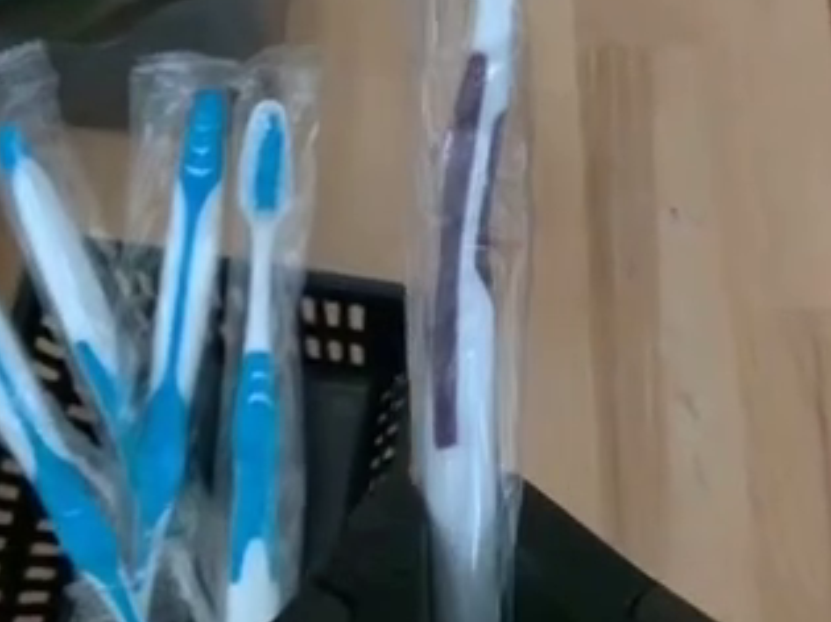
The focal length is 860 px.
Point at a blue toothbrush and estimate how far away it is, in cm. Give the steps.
Location: (196, 212)
Endpoints: (140, 591), (217, 90)
Span in pixels = √((217 - 140)² + (591 - 90)²) = 507 px
True span ≈ 13.1 cm
Distance from the camera = focal length × true span / span in pixels = 860 × 13.1 / 507 = 22.2 cm
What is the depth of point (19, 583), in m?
0.237
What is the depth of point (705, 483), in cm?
26.7
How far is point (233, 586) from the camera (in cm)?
22.1
